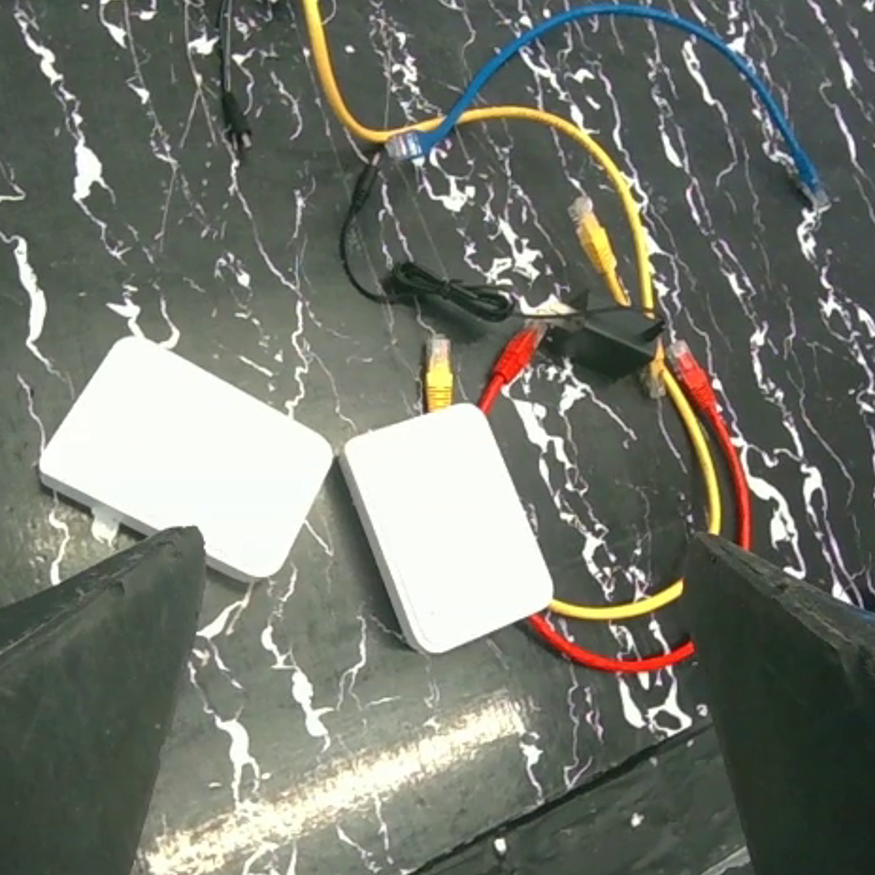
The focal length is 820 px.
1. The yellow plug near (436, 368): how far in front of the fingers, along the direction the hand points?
roughly 21.4 cm
